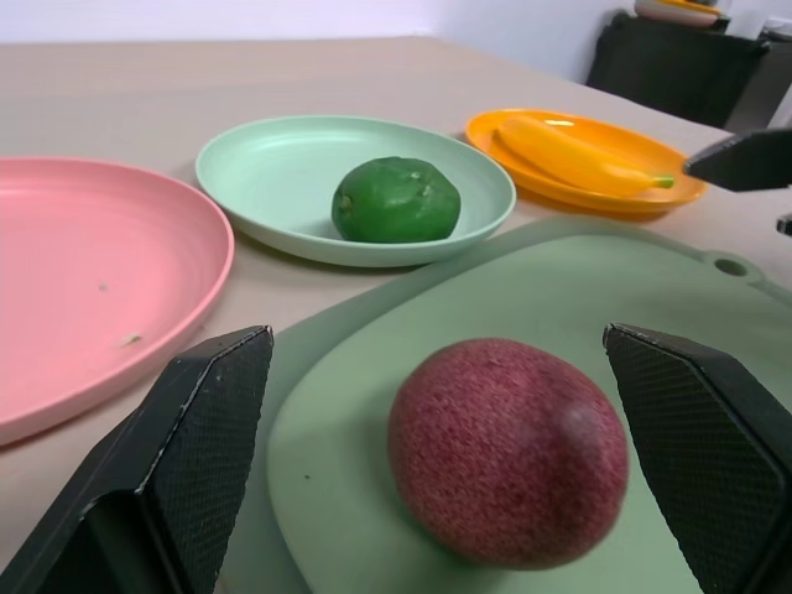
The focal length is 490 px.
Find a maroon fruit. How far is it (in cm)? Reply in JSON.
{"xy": [507, 444], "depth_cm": 10.7}
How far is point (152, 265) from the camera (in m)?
0.222
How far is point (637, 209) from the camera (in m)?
0.328
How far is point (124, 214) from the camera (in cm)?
25.2
